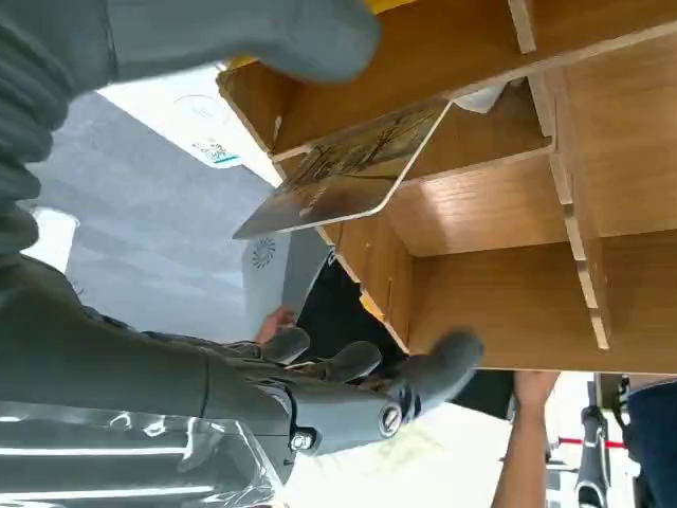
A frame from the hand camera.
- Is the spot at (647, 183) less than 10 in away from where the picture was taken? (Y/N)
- Y
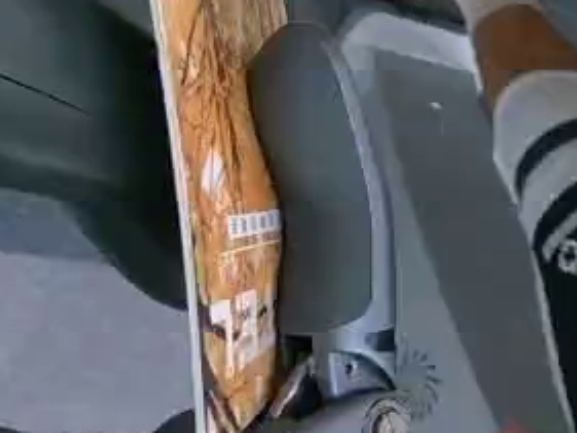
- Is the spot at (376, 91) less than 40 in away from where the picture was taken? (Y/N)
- N
